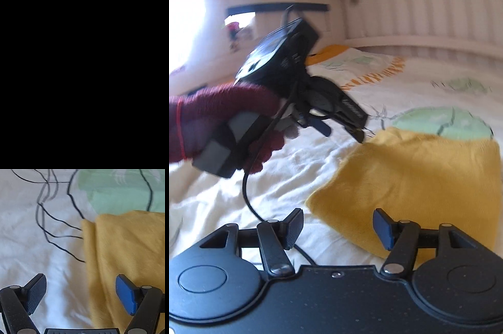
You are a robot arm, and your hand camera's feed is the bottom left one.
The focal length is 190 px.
Determine whether the spot at pixel [160, 214] is located at a distance greater than 0.6m from the camera.
A: Yes
B: No
Answer: B
Is the yellow knit garment at [163, 258] at less than 0.083m from the camera?
A: Yes
B: No
Answer: B
Work out how far the spot at pixel [126, 182] is from the camera's viewpoint.
A: 2.18m
B: 0.58m
C: 0.30m
D: 1.12m
Answer: C
Estimate the camera's range to the spot at pixel [141, 250].
A: 0.19m
B: 0.13m
C: 0.28m
Answer: A
How far does the camera sit from the spot at pixel [114, 277]?
A: 0.29m
B: 0.12m
C: 0.18m
Answer: C
